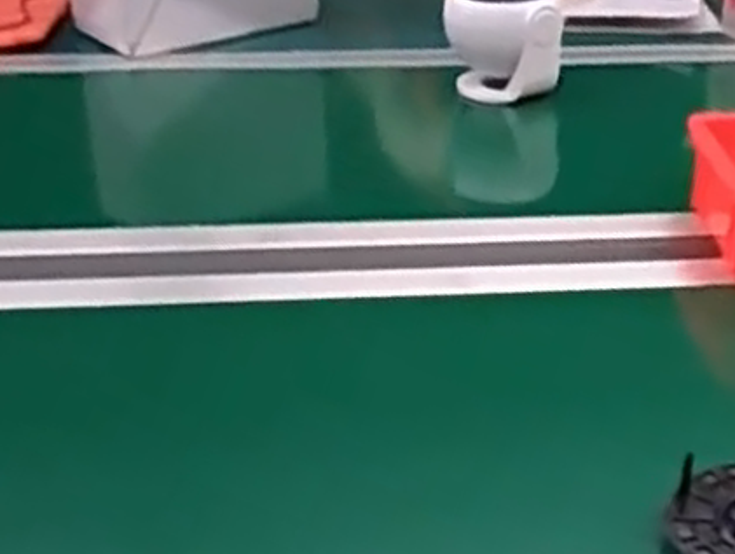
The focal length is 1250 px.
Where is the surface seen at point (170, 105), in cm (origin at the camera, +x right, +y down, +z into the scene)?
(-23.9, -20.8, 157.6)

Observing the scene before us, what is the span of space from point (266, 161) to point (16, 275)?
72.0 cm

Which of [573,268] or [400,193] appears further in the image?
[400,193]

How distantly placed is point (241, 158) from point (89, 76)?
262 mm

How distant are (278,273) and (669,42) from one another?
0.649 m

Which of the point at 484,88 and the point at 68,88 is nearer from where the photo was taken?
the point at 484,88

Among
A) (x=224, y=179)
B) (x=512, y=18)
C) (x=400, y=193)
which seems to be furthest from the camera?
(x=400, y=193)

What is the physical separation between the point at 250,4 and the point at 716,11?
0.562 metres

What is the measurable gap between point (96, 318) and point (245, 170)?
2.120ft

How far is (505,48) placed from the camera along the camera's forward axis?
1238mm

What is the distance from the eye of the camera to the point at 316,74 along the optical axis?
5.269 ft

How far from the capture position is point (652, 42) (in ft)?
4.646

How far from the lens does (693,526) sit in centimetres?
63.3

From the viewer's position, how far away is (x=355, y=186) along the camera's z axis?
1.845 meters

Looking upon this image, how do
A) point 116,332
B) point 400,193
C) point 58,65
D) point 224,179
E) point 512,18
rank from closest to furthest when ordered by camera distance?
point 116,332 → point 512,18 → point 58,65 → point 224,179 → point 400,193

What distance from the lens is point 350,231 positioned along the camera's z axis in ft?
3.433

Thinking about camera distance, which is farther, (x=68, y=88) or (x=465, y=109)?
(x=68, y=88)

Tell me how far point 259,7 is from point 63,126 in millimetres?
275

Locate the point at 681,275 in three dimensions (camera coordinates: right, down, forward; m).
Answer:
(0.238, -0.002, 0.931)

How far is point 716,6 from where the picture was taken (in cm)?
151.5

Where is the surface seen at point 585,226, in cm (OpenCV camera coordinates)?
(18.2, -4.2, 103.4)

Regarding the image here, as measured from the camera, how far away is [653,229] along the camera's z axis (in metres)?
1.013

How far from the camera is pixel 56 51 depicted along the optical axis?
1.523m
